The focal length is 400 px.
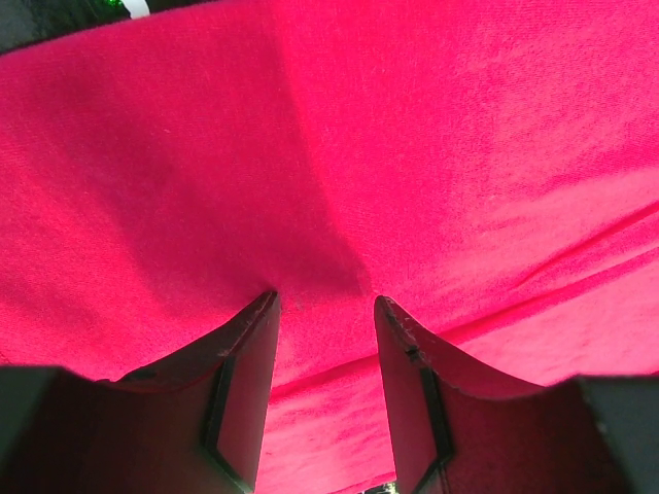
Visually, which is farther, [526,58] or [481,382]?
[526,58]

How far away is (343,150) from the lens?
12.0cm

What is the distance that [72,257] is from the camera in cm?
11.7

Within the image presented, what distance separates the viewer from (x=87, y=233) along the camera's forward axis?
0.374 ft

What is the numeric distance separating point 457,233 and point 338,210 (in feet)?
0.167

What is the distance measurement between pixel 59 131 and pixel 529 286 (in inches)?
7.41

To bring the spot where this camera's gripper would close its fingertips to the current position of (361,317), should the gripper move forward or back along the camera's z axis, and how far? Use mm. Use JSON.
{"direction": "forward", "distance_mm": 19}

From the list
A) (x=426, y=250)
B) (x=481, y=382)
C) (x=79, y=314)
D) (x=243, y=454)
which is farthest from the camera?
(x=426, y=250)

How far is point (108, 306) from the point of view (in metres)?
0.130

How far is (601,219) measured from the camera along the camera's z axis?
0.169m

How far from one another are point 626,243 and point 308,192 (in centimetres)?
15.5

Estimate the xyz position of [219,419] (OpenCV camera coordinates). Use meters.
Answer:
(-0.021, 0.032, 0.076)

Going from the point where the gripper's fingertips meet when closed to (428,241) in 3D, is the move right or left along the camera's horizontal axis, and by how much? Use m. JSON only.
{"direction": "right", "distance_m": 0.039}

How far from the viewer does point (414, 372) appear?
84 mm

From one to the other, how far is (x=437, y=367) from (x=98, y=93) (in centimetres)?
9.8

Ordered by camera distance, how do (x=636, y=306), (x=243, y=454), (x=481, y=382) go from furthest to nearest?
(x=636, y=306), (x=243, y=454), (x=481, y=382)

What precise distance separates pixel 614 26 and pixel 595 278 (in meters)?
0.121

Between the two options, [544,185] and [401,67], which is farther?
[544,185]

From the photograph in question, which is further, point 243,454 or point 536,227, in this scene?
point 536,227

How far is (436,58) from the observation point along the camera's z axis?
0.110 meters

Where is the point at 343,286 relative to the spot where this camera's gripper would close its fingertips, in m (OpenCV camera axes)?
(0.007, -0.006, 0.005)

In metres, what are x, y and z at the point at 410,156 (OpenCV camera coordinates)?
(0.025, -0.030, 0.127)

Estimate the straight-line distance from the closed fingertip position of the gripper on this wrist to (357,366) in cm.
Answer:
5.6

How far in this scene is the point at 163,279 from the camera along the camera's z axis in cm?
13.0

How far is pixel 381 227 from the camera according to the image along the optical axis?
142mm

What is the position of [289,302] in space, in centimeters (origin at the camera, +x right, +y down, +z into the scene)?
(-1.5, 1.9, 15.1)

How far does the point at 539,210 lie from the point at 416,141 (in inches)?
2.53
